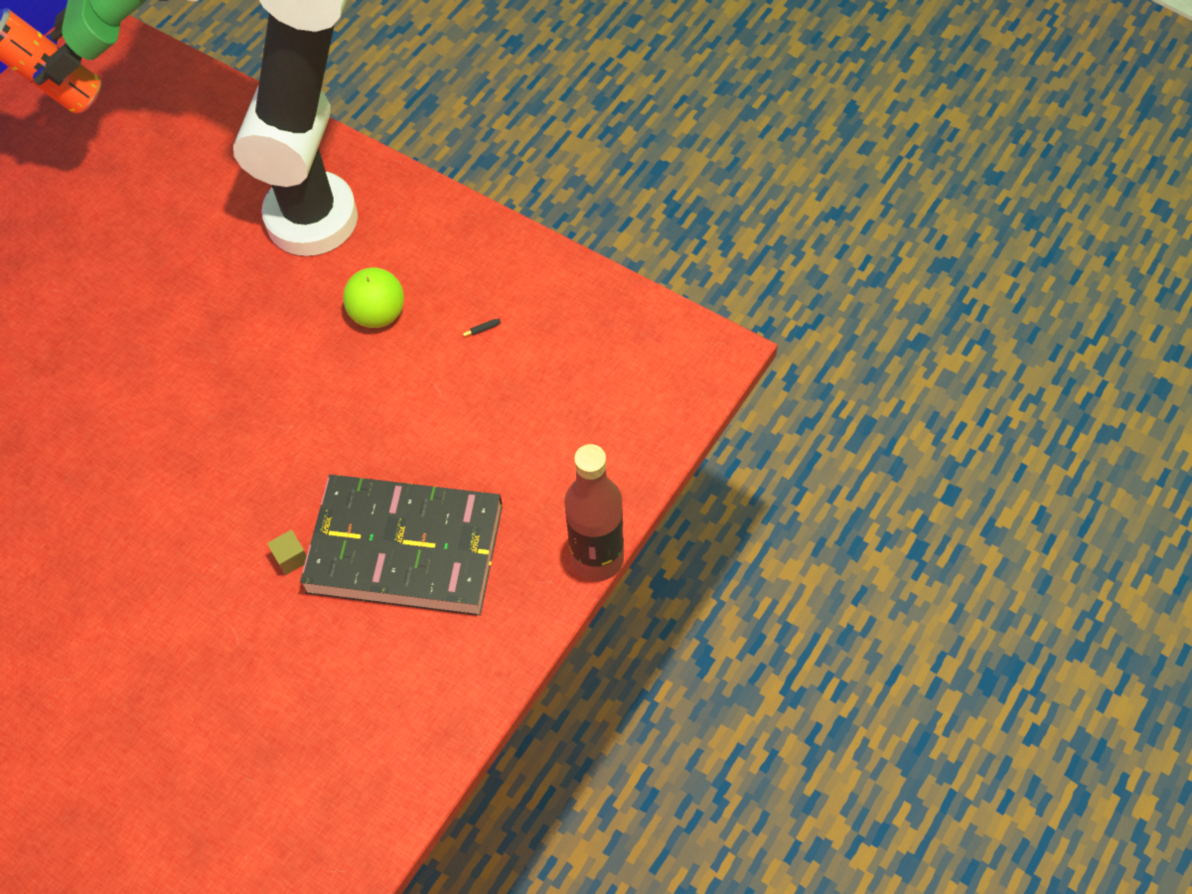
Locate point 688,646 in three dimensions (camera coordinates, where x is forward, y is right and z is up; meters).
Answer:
(2.212, 0.148, -0.318)

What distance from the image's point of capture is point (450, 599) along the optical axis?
149.7 cm

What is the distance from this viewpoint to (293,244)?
1747mm

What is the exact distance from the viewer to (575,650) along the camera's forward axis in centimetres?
221.4

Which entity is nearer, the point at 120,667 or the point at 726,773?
the point at 120,667

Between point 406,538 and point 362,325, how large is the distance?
303 mm

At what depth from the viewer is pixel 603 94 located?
279.1cm

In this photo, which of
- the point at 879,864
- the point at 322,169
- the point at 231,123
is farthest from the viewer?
the point at 879,864

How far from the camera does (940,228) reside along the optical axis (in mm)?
2601

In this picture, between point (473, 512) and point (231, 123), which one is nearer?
point (473, 512)

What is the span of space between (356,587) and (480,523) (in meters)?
0.152

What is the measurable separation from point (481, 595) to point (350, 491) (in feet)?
0.640

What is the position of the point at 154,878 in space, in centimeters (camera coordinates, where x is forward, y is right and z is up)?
(139.2, -44.4, -43.4)

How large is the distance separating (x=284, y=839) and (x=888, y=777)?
103.3cm

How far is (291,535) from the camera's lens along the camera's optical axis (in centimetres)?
154.1

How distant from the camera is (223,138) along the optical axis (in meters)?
1.870

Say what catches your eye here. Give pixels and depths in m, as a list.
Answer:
- cube [288, 552]: 1.531 m
- plug [482, 327]: 1.696 m

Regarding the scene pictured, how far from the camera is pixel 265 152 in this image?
1.610 metres
